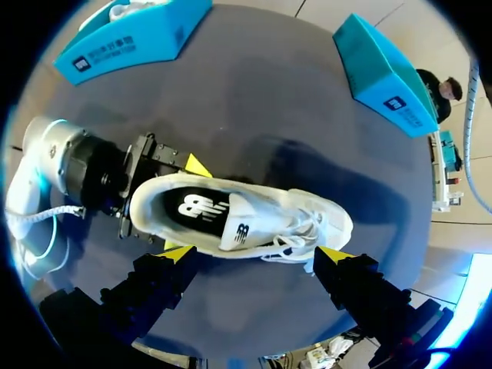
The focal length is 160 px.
**Question:** Grasp planning: width of the white shoe seen at (233,219)? In inches, please. Roughly is fine. Leave out the unit.
**Answer:** 3

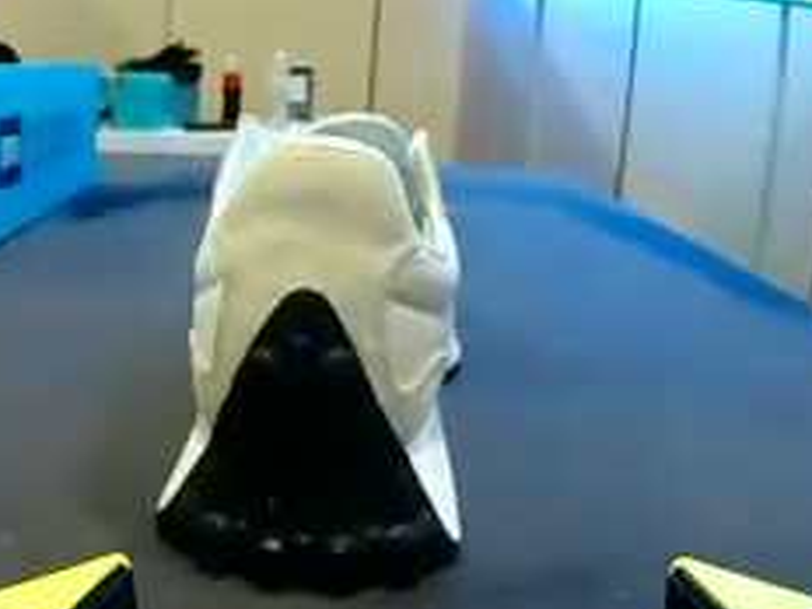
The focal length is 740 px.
**Question:** Grasp planning: width of the shoe seen at (316,463)? In inches, please. Roughly is fine. Leave out the unit.
**Answer:** 3

